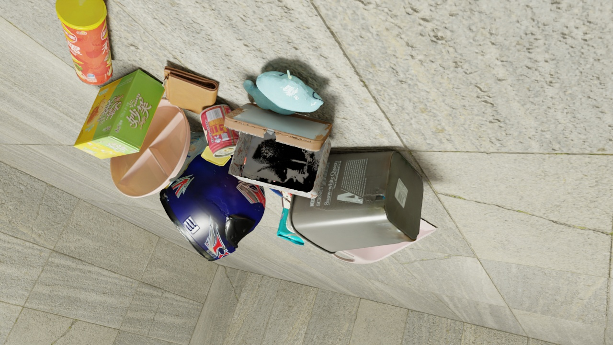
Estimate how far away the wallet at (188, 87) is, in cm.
88.2
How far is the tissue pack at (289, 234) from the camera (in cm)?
135.9
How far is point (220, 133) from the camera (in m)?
0.871
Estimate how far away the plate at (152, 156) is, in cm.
96.5
